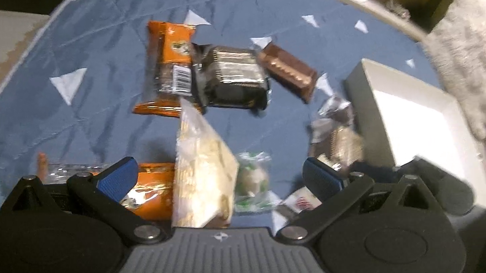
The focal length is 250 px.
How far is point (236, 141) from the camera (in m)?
0.244
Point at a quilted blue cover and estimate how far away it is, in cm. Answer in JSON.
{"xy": [97, 31], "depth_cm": 26.4}
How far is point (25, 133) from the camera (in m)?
0.171
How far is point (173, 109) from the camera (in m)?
0.230
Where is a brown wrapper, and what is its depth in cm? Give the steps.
Pixel: (288, 70)
Opposite edges: (262, 50), (314, 89)
Size in pixels = √((314 - 262)² + (89 - 50)²) = 65 px
Real size ≈ 8.5 cm
Distance = focal length × real size / size in pixels = 250 × 8.5 / 65 = 32.7 cm
